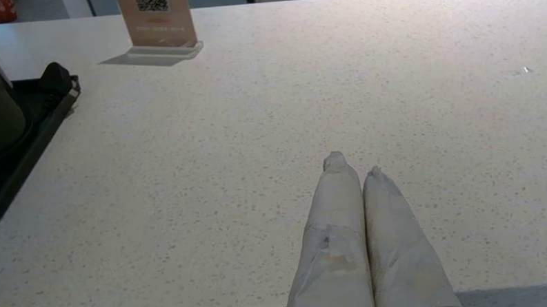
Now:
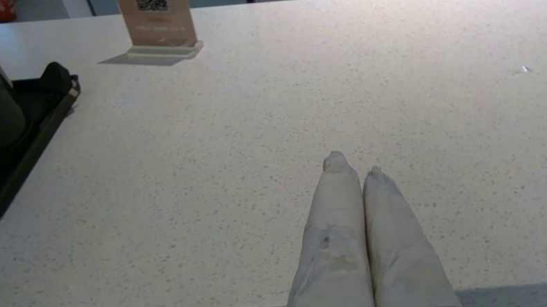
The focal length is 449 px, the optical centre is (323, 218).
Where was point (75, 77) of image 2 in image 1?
[75, 77]
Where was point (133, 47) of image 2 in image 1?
[133, 47]
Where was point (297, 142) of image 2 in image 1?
[297, 143]
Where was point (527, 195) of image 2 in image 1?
[528, 196]
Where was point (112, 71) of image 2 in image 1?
[112, 72]
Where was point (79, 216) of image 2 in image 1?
[79, 217]
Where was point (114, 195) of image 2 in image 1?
[114, 195]
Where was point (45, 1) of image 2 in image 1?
[45, 1]
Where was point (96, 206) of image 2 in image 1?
[95, 207]
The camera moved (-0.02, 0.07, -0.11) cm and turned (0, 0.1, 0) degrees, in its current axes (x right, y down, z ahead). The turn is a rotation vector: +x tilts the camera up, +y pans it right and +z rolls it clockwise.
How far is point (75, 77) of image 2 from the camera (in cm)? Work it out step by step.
Match in image 1: (75, 77)
Lens distortion: small
Corrected for the turn = (75, 77) rotated by (0, -0.1, 0) degrees = (74, 77)
Disparity in x = 74 - 75 = -1 px, too small to triangulate
Estimated depth: about 52.0 cm
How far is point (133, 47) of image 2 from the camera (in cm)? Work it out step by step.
Match in image 1: (133, 47)
Lens distortion: small
Corrected for the turn = (133, 47) rotated by (0, -0.1, 0) degrees = (132, 47)
Disparity in x = 132 - 133 = -1 px, too small to triangulate
Estimated depth: about 62.5 cm
